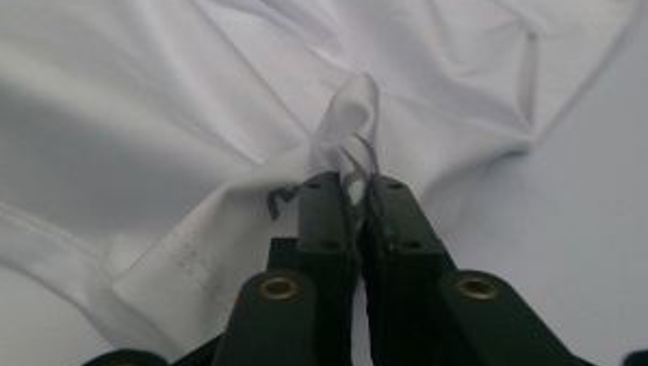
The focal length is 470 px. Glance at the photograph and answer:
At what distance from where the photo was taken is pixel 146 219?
13.9 centimetres

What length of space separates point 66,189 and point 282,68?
89mm

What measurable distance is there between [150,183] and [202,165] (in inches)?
0.64

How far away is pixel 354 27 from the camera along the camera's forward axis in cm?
20.0

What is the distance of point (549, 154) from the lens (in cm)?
19.1

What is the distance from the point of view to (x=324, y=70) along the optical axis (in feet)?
0.609

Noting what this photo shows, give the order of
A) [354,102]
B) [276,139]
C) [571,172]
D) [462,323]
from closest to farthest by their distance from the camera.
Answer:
[462,323], [354,102], [276,139], [571,172]

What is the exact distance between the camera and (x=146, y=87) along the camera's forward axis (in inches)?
6.43

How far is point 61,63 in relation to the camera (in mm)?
160

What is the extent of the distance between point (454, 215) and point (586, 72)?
0.106m

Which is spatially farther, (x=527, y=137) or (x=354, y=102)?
(x=527, y=137)

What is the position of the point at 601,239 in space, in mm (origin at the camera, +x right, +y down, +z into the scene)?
(102, 21, 175)

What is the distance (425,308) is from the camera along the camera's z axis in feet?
0.248

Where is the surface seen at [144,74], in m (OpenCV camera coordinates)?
(-0.065, -0.039, 0.167)

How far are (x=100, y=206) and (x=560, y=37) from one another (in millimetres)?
210

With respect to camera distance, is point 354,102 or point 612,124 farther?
point 612,124

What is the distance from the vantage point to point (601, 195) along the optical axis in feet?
0.607
